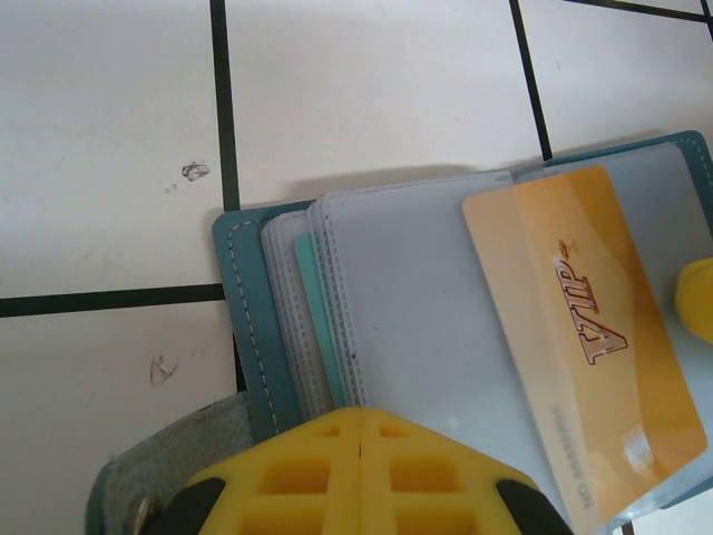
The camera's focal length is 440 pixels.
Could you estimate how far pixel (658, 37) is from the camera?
17 centimeters
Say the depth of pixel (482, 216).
11 centimeters
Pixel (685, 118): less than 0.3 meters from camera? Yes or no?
yes
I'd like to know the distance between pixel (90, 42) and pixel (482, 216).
11 centimeters
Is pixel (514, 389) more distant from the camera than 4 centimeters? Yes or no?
yes
